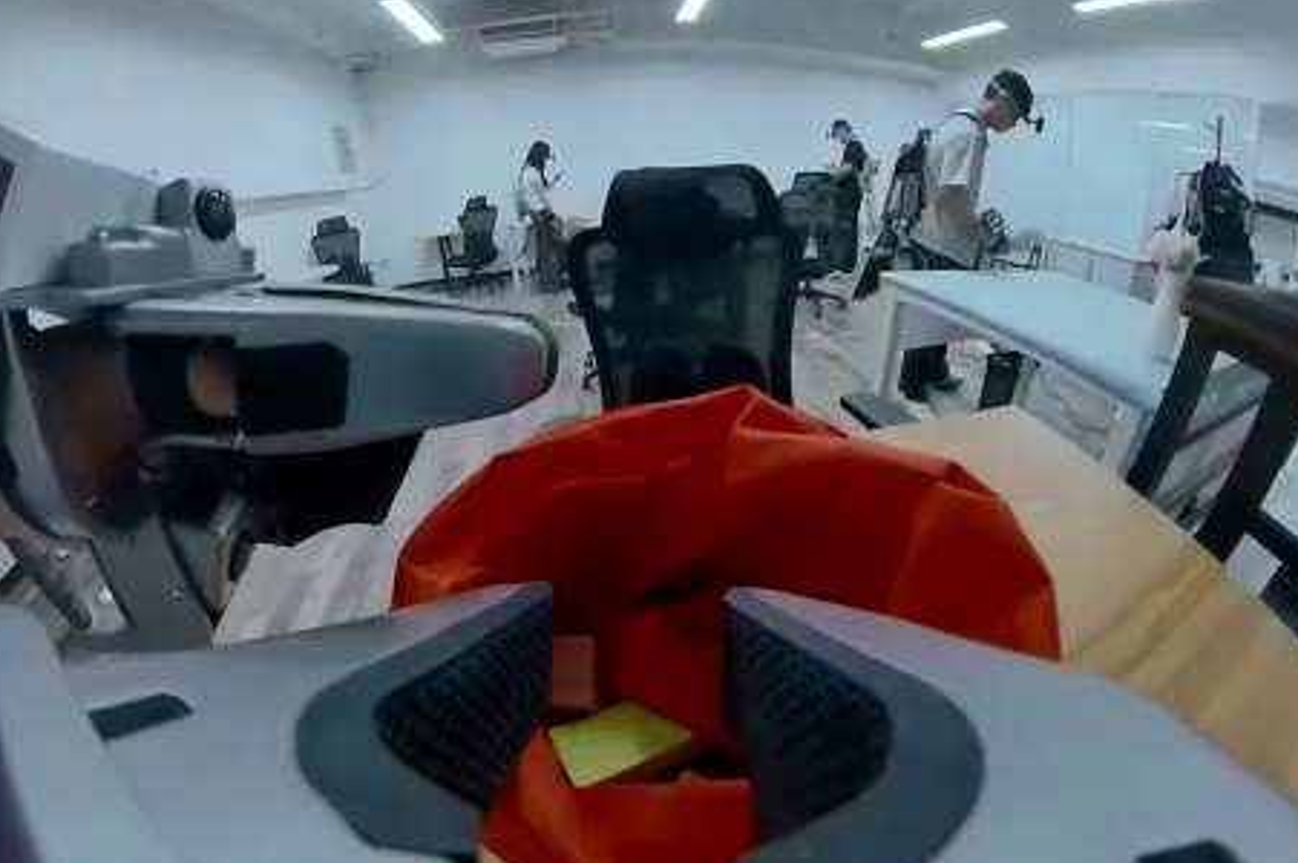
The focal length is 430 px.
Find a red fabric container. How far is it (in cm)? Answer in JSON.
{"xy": [876, 527], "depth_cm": 13.1}
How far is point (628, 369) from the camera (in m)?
0.95
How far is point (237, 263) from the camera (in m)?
0.11
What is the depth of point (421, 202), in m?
5.09
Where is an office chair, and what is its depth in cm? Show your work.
Pixel: (692, 280)
Edge pixels: (572, 289), (799, 281)
Size in the image = √((799 - 572)² + (289 - 281)²) = 227 px
Physical size ≈ 49.6 cm
Distance from the camera = focal length · physical size / size in the image = 430 · 49.6 / 227 = 94.0 cm
